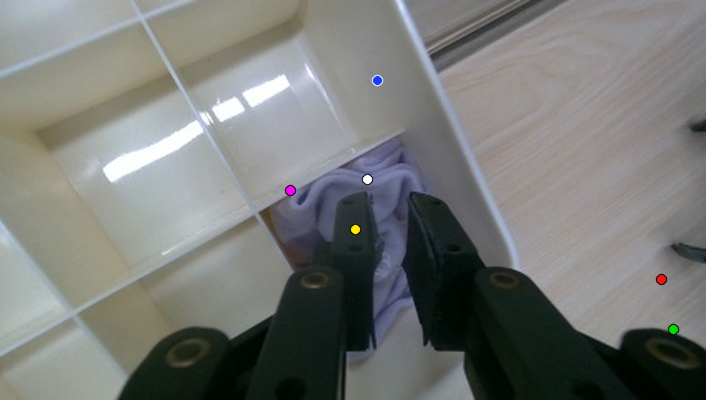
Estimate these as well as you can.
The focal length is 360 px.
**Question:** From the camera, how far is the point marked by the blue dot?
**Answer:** ~12.6 centimeters

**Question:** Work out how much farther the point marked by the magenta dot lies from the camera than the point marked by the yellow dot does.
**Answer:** ~3.4 centimeters

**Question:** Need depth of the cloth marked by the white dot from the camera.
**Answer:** ~10.5 centimeters

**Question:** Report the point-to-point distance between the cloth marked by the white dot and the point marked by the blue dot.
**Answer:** ~4.1 centimeters

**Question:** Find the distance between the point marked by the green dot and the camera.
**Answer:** ~23.9 centimeters

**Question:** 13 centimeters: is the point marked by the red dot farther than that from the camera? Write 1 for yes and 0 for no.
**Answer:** 1

